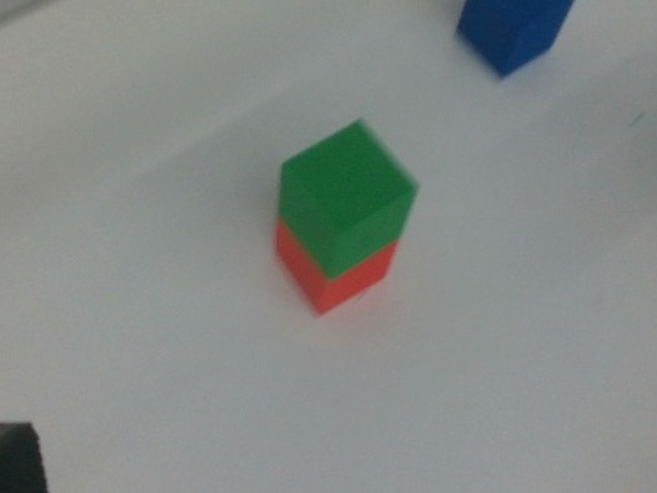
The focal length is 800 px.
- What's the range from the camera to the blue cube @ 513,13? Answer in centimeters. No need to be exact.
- 53 centimeters
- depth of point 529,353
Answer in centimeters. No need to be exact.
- 46 centimeters
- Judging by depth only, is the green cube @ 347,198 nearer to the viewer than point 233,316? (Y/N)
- Y
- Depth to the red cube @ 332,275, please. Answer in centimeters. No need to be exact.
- 42 centimeters
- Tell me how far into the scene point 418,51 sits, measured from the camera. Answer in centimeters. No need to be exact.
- 57 centimeters
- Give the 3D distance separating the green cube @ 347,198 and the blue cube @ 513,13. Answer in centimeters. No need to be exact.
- 22 centimeters
